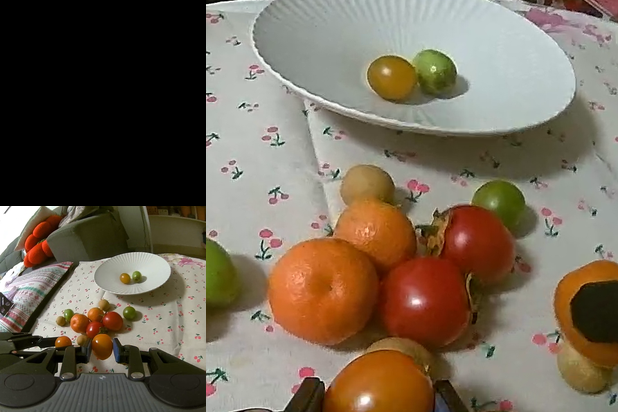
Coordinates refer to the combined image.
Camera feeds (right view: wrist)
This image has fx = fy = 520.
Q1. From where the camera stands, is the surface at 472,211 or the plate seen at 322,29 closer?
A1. the surface at 472,211

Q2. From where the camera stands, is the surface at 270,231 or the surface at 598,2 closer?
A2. the surface at 270,231

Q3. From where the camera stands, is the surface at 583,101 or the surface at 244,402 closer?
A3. the surface at 244,402

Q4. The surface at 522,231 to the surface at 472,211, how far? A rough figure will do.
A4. around 6cm

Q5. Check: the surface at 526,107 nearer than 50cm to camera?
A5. yep

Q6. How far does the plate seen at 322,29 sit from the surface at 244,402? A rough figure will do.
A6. around 26cm

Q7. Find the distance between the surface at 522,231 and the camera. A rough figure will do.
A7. around 27cm

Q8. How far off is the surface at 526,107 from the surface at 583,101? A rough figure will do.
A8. around 13cm

